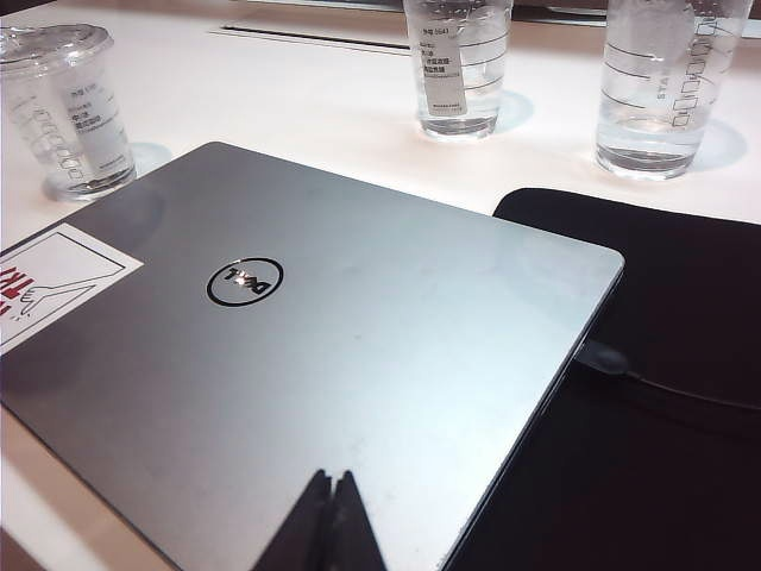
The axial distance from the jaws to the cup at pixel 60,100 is 30.3 cm.
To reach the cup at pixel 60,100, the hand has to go left.
